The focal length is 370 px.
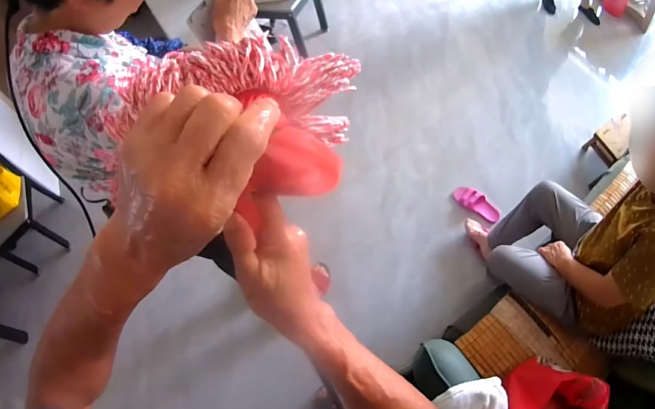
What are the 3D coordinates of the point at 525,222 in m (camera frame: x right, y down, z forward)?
(0.690, 0.066, 1.154)

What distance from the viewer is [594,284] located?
0.719 metres

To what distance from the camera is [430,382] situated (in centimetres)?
70.3

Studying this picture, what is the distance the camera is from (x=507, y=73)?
1.745 metres

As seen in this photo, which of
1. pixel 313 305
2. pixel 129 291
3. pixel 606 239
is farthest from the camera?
pixel 606 239

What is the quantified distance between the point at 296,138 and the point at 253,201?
0.268ft

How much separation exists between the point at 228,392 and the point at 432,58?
1.940 metres

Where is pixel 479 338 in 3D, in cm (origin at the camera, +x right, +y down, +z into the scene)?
(43.3, 38.0, 94.0)

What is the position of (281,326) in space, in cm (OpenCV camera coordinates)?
(-4.0, 10.8, 31.4)

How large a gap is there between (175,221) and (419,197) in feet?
4.642

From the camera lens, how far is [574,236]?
3.184ft

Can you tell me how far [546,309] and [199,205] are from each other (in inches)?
40.34

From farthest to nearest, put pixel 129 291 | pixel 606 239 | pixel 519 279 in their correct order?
1. pixel 519 279
2. pixel 606 239
3. pixel 129 291

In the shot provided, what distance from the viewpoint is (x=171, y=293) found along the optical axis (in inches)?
54.77

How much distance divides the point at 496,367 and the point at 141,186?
39.67 inches

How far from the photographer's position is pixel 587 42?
5.827 feet

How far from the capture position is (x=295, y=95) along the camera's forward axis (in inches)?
9.52

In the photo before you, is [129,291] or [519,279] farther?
[519,279]

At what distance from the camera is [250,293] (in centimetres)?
30.8

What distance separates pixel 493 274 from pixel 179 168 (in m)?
1.015

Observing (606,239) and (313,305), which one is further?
(606,239)

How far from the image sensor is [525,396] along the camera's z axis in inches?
27.76
